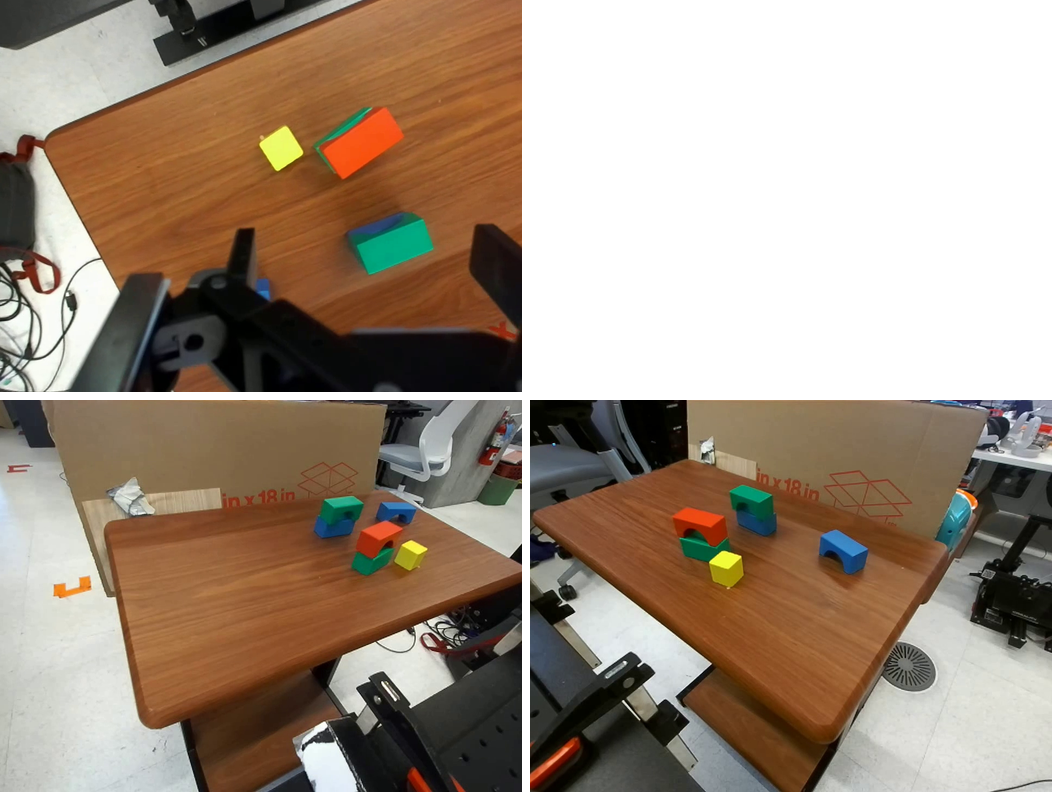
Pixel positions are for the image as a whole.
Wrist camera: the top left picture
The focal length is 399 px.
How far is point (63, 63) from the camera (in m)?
1.036
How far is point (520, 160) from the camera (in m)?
0.388
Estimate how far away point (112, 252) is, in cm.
39.0
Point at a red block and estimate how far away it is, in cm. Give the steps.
Position in the image: (362, 142)
Opposite edges: (330, 164), (393, 119)
Size in pixels = sqrt((393 - 330)^2 + (164 - 119)^2) = 77 px
Physical size: about 6.0 cm
Depth = focal length * physical size / size in pixels = 399 * 6.0 / 77 = 31.1 cm
